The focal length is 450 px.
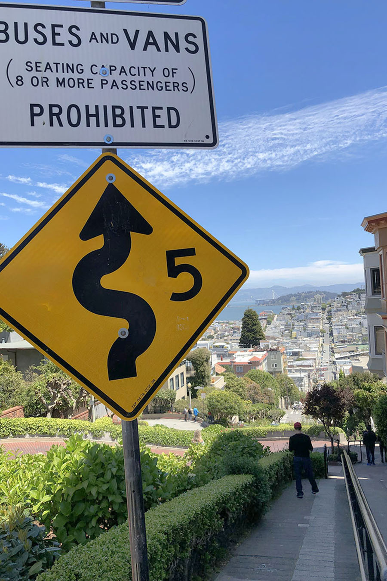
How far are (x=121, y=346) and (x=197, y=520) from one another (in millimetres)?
3433

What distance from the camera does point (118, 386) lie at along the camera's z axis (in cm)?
189

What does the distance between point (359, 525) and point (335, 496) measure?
16.2ft

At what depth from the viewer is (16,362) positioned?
3541cm

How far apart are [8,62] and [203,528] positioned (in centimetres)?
456

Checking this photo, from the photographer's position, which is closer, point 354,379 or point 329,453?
point 329,453

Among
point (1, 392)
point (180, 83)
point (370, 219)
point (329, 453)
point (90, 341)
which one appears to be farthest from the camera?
point (1, 392)

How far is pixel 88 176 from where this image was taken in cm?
203

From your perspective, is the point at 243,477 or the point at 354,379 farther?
the point at 354,379

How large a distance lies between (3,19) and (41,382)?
2775cm

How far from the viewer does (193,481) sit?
20.4 feet

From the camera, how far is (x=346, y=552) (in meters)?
5.49

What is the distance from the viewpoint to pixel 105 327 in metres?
1.89

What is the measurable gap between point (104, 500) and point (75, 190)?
3.54 meters

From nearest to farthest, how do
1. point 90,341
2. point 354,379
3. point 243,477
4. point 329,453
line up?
point 90,341
point 243,477
point 329,453
point 354,379

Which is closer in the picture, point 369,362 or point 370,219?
point 370,219

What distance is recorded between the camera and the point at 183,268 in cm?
205

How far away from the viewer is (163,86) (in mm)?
2250

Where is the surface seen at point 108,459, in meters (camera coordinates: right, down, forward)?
(-0.90, 1.78, 4.71)

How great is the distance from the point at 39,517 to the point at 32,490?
0.27 metres

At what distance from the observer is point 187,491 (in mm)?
5652

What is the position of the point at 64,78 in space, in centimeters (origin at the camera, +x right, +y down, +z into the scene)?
(-61, -101, 212)

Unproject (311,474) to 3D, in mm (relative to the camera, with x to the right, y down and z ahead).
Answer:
(2390, 3745, 9078)
